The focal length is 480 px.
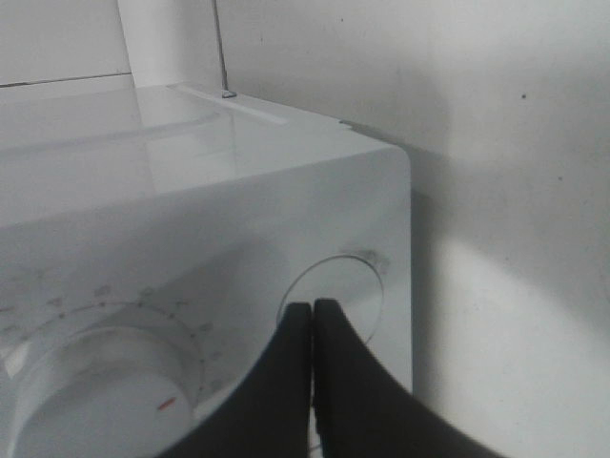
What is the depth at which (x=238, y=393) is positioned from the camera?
0.257 ft

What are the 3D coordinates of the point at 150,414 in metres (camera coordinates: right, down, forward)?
(-0.034, 0.044, 0.105)

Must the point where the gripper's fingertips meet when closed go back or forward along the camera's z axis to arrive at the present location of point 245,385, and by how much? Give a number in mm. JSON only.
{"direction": "back", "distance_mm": 40}

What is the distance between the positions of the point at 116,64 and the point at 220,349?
75.3 cm

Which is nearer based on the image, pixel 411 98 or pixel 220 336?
pixel 220 336

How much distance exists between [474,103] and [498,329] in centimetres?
6.6

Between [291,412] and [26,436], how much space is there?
2.37 inches

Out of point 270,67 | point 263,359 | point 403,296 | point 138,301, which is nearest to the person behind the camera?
point 263,359

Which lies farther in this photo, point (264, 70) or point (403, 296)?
point (264, 70)

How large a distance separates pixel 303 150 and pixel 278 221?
1.04 inches

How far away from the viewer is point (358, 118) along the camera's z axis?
0.185m

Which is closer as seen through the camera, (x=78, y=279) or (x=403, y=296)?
(x=78, y=279)

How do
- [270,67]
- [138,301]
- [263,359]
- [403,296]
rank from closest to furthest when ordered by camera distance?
[263,359]
[138,301]
[403,296]
[270,67]

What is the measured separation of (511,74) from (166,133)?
0.118m

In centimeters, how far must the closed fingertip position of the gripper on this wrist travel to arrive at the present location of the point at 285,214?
3.1

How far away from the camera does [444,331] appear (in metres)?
0.165

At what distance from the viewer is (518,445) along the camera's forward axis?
5.57 inches

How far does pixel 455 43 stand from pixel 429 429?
0.105m

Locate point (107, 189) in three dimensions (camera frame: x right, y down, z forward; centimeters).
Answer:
(-4.8, -0.5, 11.5)

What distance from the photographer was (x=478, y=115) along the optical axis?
0.430 feet

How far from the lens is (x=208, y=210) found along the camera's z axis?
11.4cm

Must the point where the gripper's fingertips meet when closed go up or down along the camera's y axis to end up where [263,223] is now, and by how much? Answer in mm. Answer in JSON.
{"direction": "up", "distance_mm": 28}

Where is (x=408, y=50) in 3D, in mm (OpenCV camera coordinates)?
(33, -51, 151)

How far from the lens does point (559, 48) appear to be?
0.106m

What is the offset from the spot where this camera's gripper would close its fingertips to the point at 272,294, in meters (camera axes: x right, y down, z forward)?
(-0.009, -0.009, 0.006)

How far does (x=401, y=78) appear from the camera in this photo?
0.515 feet

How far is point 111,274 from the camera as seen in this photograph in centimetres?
10.7
